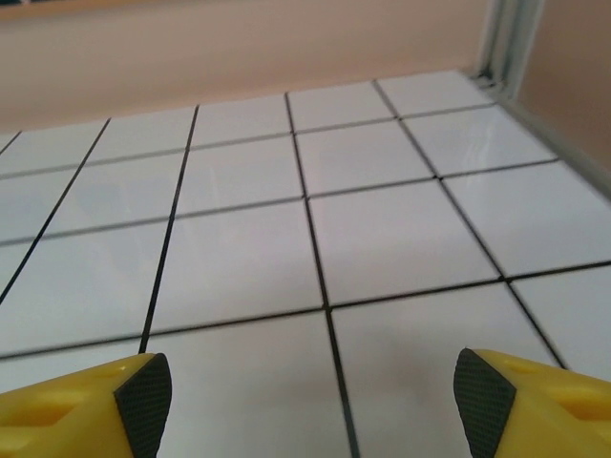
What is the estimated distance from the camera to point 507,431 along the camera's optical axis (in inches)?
2.79

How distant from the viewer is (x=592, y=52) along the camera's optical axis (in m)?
0.321

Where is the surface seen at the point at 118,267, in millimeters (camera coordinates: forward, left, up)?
(246, 122, -23)

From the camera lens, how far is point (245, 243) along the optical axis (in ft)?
0.825

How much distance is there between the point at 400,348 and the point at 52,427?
155 mm

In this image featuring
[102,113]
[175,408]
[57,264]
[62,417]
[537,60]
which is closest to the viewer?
[62,417]

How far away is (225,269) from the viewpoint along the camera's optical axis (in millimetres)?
235

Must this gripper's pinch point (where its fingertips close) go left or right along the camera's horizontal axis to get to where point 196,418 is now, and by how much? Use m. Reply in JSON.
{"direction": "left", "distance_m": 0.051}

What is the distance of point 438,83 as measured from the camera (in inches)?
16.12

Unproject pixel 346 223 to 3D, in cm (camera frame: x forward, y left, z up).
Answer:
(25.7, -2.8, 0.6)

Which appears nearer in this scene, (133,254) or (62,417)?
(62,417)

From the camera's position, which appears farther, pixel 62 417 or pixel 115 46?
pixel 115 46

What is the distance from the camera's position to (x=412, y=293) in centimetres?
21.0

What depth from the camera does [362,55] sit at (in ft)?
1.427

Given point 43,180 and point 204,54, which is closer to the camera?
point 43,180

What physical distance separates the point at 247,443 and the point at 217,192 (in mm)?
190

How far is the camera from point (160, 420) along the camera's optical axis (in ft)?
0.290

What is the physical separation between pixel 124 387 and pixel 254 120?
13.53 inches

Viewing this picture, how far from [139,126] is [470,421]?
0.410m

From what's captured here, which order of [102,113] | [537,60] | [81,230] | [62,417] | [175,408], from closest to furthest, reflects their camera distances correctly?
[62,417], [175,408], [81,230], [537,60], [102,113]

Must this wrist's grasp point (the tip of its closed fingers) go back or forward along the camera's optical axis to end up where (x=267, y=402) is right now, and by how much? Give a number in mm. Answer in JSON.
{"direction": "forward", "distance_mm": 79}

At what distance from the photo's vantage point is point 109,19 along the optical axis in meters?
0.388

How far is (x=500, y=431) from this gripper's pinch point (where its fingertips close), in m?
0.042

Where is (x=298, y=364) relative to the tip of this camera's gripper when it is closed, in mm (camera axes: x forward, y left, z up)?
(92, 5, -30)

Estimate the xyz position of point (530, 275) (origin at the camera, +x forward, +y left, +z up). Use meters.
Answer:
(0.211, -0.127, -0.024)

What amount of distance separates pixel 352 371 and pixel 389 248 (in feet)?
0.280

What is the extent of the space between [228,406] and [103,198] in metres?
0.215
